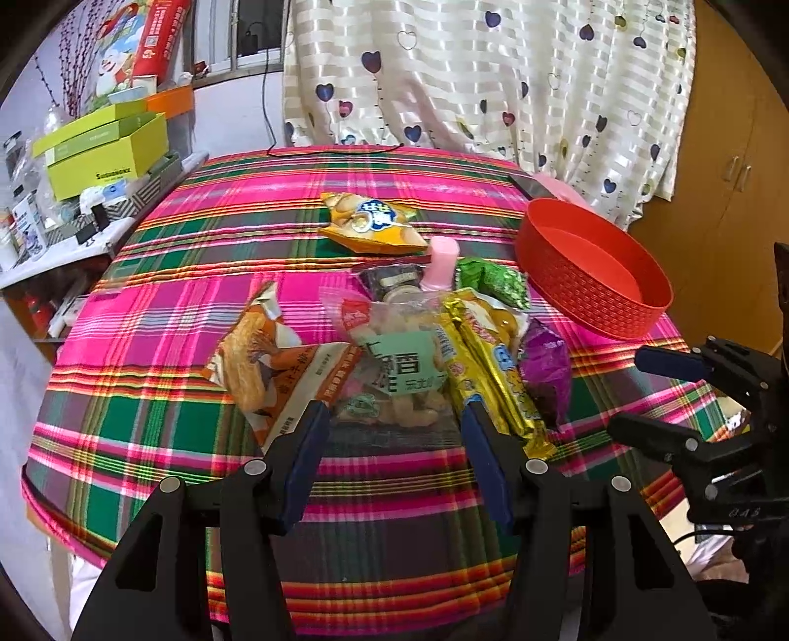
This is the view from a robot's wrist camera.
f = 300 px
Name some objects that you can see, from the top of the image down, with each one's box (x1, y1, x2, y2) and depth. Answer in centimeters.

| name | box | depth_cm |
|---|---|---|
| yellow snack packet | [321, 193, 428, 255] | 26.6 |
| red plastic basket | [515, 198, 673, 340] | 33.8 |
| pink plastic bottle | [420, 236, 460, 291] | 26.3 |
| green snack packet | [455, 258, 485, 291] | 25.4 |
| green snack packet | [477, 263, 530, 310] | 23.6 |
| orange snack bag | [204, 282, 361, 453] | 14.0 |
| clear plastic snack bag | [321, 289, 459, 438] | 15.6 |
| yellow snack packet | [444, 296, 556, 459] | 16.8 |
| yellow snack packet | [435, 312, 509, 434] | 17.9 |
| purple snack bag | [517, 318, 572, 429] | 18.2 |

